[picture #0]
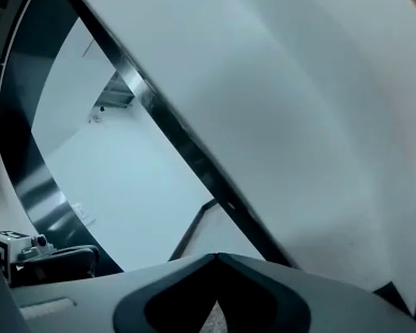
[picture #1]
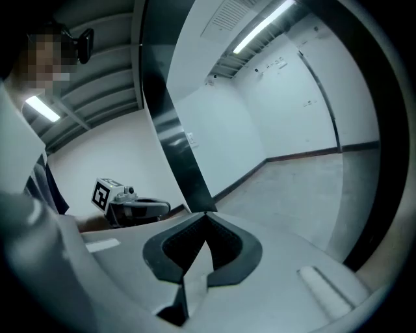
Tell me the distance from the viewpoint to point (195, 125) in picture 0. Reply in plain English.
Somewhere near 16 inches.
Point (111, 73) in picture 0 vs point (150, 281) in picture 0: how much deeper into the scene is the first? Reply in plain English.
Point (111, 73) in picture 0 sits 79 inches further back.
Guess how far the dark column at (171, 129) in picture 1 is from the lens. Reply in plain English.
Close to 58 inches.
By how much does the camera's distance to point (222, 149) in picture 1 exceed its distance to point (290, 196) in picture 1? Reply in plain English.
It's 43 inches deeper.
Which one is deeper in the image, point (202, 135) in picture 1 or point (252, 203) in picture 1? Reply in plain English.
Point (202, 135) in picture 1 is deeper.
